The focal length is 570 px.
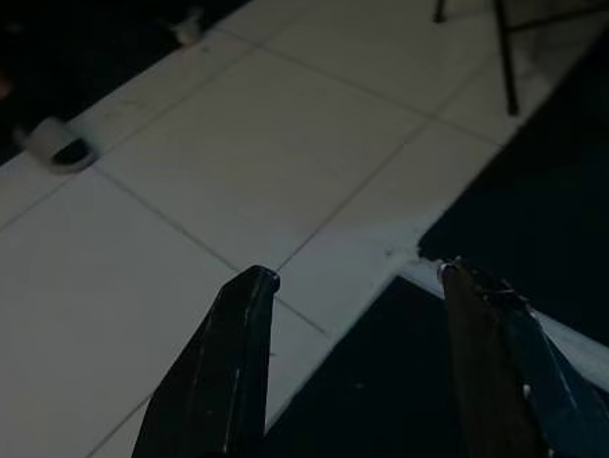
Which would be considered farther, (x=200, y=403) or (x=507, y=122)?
(x=507, y=122)

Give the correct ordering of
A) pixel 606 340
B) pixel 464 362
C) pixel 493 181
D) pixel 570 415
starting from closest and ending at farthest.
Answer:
pixel 570 415 < pixel 464 362 < pixel 606 340 < pixel 493 181

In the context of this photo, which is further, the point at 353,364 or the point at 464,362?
the point at 353,364

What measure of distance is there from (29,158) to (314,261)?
0.747 meters

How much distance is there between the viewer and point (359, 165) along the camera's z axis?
1135 millimetres

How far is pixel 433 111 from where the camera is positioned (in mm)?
1204

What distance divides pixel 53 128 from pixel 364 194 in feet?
2.310

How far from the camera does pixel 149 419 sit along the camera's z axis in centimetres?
7.7

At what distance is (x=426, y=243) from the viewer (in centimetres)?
98.9

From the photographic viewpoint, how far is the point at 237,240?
1.066 metres

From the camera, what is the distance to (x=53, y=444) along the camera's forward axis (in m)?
0.908

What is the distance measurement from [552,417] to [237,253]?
3.254ft

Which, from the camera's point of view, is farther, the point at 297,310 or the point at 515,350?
the point at 297,310

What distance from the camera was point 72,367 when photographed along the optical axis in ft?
3.189

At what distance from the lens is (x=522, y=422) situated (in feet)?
0.231

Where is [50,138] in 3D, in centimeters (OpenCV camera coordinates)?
(-55.0, -19.8, 123.9)

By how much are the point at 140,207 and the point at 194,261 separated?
19.8 centimetres

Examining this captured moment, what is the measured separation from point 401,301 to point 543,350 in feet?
2.862

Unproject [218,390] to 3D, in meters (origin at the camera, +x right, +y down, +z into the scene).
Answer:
(-0.011, 0.021, 0.074)

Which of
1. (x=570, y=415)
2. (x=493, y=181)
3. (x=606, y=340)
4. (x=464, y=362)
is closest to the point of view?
(x=570, y=415)

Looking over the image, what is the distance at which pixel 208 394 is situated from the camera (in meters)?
0.074

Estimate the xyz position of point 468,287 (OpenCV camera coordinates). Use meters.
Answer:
(0.027, 0.010, 0.092)

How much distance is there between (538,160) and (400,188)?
269mm
